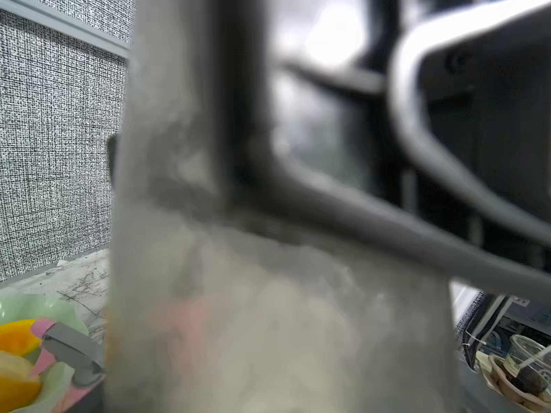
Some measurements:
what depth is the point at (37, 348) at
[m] 0.320 m or so.
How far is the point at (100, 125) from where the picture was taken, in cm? Close to 54.0 cm.
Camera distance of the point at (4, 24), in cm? Roughly 36.2 cm.
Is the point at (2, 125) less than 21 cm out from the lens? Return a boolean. False
